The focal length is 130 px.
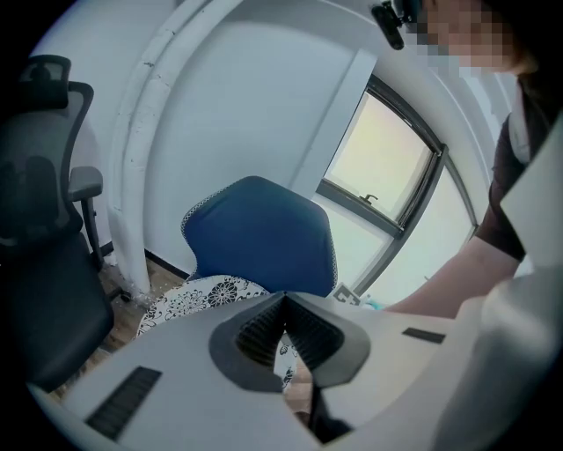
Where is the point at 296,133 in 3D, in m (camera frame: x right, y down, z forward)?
(0.056, -0.362, 0.457)

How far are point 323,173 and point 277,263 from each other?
0.390m

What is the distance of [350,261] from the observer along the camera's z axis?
3.362 feet

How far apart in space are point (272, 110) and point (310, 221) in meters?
0.458

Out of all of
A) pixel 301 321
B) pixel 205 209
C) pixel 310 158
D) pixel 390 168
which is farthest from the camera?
pixel 390 168

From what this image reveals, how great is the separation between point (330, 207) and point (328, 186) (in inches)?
5.82

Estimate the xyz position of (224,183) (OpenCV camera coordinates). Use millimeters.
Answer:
(-248, -184, 538)

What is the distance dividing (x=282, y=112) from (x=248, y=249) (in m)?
0.526

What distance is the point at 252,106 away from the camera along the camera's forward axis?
1.367 feet

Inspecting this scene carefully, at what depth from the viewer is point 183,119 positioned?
42.5 cm

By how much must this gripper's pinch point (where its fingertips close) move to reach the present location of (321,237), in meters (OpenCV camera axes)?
(0.108, -0.019, 0.266)

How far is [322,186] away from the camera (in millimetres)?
783

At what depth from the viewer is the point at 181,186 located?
543 millimetres

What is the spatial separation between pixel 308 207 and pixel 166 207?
734 mm

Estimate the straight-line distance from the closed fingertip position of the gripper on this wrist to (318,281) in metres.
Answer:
0.294

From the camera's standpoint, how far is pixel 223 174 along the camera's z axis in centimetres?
52.4

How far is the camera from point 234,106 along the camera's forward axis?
415 millimetres

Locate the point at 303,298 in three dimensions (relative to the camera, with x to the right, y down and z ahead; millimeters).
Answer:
(18, 58, 97)

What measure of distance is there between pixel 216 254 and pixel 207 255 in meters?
0.036

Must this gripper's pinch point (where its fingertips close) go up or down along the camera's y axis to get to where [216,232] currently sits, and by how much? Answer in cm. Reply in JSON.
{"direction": "up", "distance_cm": 3.2}

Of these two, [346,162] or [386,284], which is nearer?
[346,162]

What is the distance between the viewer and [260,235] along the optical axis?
14.73 inches

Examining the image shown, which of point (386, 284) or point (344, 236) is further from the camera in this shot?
point (386, 284)

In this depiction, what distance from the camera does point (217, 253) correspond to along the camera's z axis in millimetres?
387

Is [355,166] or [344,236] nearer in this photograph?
[355,166]

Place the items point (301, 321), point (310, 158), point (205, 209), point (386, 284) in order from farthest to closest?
point (386, 284) > point (310, 158) > point (205, 209) > point (301, 321)

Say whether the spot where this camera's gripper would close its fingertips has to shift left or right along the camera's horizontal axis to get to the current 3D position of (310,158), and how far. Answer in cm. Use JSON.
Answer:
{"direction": "right", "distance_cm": 10.8}
